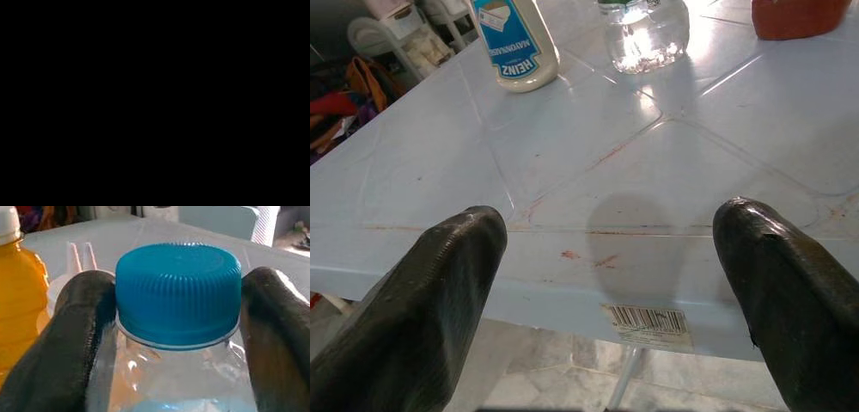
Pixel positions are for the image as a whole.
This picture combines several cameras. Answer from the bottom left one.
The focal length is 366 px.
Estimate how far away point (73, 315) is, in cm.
8.0
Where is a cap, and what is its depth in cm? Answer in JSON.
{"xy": [177, 290], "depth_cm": 8.4}
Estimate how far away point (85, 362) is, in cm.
6.5
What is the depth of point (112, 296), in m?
0.09
